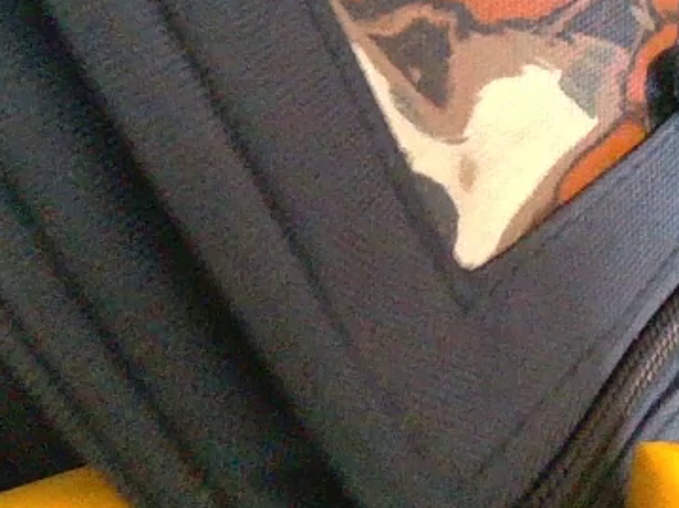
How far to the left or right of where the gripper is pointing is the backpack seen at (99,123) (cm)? About 2.9 centimeters left.
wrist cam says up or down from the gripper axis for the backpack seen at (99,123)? Head up to aim at the backpack seen at (99,123).
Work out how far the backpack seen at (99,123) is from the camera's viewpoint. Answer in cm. That's 6.5 centimeters.
